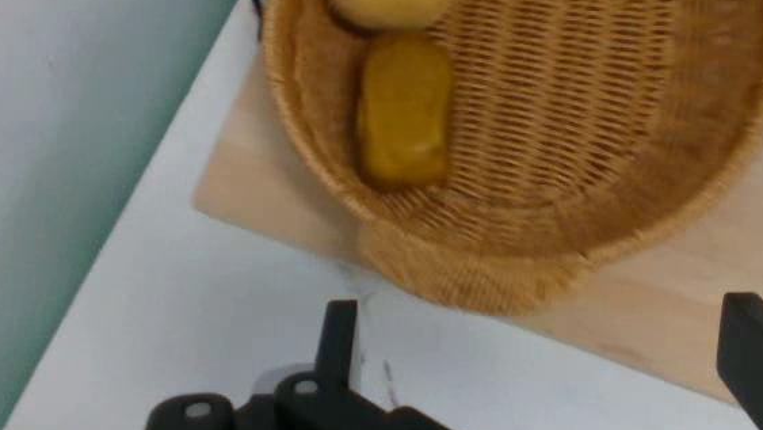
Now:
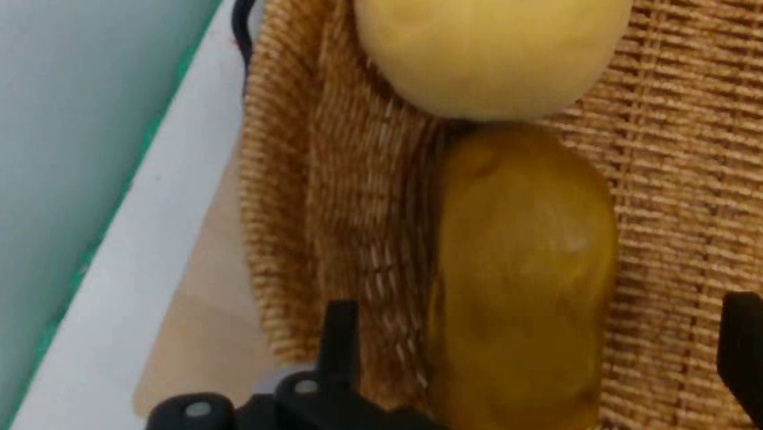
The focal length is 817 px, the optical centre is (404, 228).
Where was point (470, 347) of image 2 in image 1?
[379, 124]
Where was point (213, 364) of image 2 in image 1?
[240, 183]
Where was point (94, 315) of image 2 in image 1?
[167, 165]
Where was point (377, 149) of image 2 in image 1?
[333, 52]
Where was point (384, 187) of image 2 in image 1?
[337, 74]
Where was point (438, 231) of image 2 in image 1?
[364, 78]
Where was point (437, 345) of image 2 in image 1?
[362, 127]
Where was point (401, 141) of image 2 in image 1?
[347, 50]
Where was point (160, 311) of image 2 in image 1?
[207, 159]
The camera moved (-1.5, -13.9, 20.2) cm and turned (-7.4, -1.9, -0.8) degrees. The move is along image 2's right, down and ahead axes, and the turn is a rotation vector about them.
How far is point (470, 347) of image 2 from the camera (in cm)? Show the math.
In image 1: (379, 124)
Lens distortion: small
Without the rotation = (379, 124) rotated by (7.4, 1.9, 0.8) degrees = (408, 14)
Parallax in y = 14 - 347 = -333 px
Pixels from centre = 14 - 228 = -214 px
Depth = (focal length * move down - pixels from centre * move ahead) / parallax = (817 * (-13.9) - (-214) * 20.2) / (-333) = (-11356.3 - (-4322.8)) / (-333) = -7033.5 / (-333) = 21.1 cm
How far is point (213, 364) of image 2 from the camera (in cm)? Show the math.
In image 1: (240, 183)
Lens distortion: small
Without the rotation = (240, 183) rotated by (7.4, 1.9, 0.8) degrees = (267, 74)
Parallax in y = 74 - 364 = -290 px
Pixels from centre = 74 - 228 = -154 px
Depth = (focal length * move down - pixels from centre * move ahead) / parallax = (817 * (-13.9) - (-154) * 20.2) / (-290) = (-11356.3 - (-3110.8)) / (-290) = -8245.5 / (-290) = 28.4 cm
